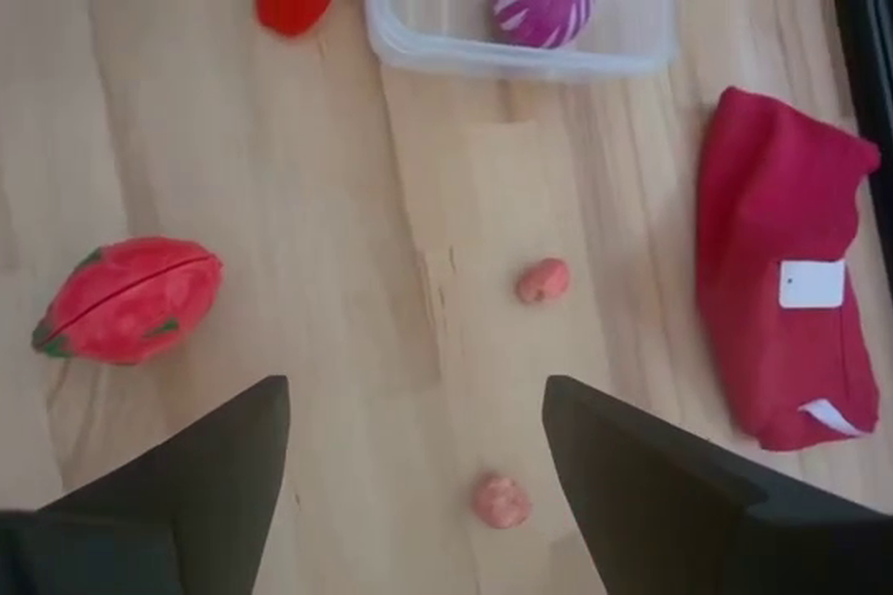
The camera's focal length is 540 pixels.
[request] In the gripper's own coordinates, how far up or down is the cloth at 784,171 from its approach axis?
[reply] Up: 1.6 centimetres.
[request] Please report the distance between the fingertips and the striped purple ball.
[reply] 25.7 centimetres.
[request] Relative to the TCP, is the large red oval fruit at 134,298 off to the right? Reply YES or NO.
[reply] NO.
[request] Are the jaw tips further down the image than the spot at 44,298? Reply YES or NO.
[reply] YES.
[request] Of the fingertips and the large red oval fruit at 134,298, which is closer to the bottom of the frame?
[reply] The fingertips.
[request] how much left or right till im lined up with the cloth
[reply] Right: 24.7 centimetres.
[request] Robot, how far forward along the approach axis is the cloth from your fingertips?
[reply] 24.4 centimetres.
